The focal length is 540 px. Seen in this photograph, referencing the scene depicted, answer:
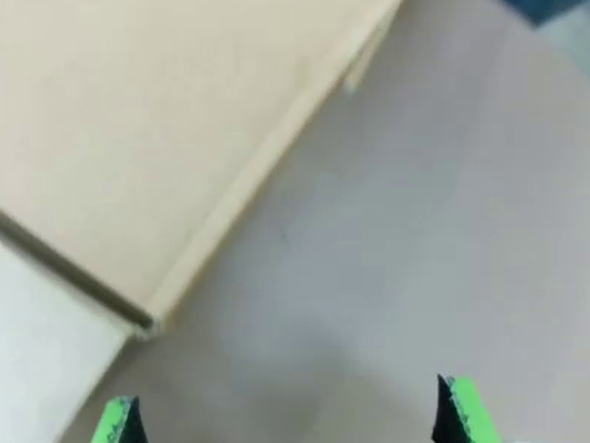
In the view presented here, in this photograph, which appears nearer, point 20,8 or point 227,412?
point 20,8

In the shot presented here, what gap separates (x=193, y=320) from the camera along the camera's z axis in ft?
0.800

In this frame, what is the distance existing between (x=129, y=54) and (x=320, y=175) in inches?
5.26

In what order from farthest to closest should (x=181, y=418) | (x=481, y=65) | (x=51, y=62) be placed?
(x=481, y=65) → (x=181, y=418) → (x=51, y=62)

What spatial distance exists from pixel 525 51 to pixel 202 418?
28.1 centimetres

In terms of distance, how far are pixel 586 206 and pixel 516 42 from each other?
109mm

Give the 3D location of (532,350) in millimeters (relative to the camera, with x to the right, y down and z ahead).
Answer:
(130, 67, 269)

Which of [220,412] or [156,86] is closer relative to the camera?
[156,86]

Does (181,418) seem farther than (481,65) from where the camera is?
No

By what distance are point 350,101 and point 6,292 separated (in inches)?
7.77

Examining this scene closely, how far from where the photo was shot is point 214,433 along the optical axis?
235mm

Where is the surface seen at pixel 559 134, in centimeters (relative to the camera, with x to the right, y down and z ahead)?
(15.9, -5.5, 29.9)

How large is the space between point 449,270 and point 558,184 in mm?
91

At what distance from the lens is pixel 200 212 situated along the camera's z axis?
0.484 ft

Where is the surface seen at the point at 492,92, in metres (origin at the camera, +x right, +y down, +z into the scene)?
(0.114, -0.076, 0.295)

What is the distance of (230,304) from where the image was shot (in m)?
0.248

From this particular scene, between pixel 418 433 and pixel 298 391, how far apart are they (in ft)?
0.216

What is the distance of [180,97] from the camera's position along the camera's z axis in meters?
0.152

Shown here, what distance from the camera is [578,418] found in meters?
0.266

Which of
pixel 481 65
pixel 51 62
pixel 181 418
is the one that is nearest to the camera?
pixel 51 62

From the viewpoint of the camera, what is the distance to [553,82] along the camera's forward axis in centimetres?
30.7

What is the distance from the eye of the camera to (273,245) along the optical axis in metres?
0.257

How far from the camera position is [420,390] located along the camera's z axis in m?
0.255
